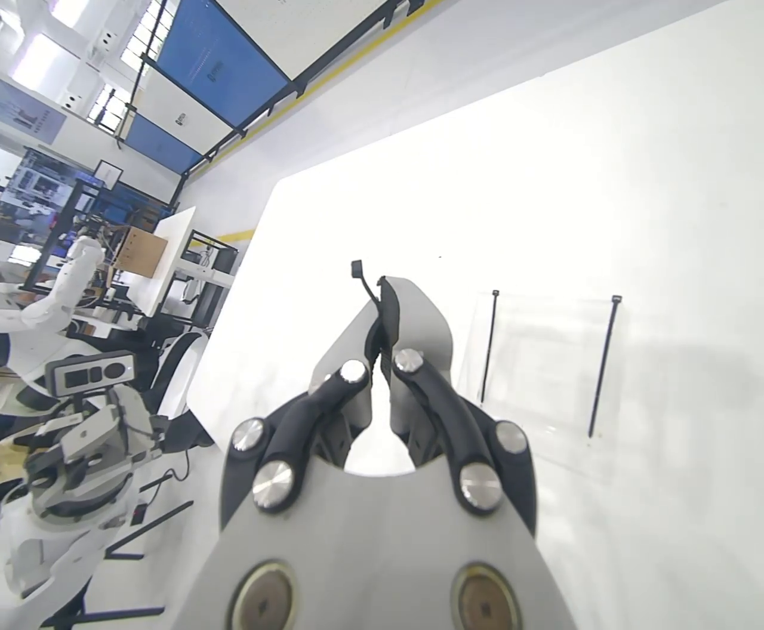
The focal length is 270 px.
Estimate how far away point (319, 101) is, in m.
2.252
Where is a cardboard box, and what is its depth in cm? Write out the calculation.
Position in the image: (141, 250)
Endpoints: (131, 272), (148, 233)
Size in pixels = √((148 - 131)² + (272 - 233)²) = 43 px
True size ≈ 22.0 cm
Depth = focal length × true size / size in pixels = 270 × 22.0 / 43 = 138.1 cm
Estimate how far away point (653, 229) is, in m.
0.203
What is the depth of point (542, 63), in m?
1.102
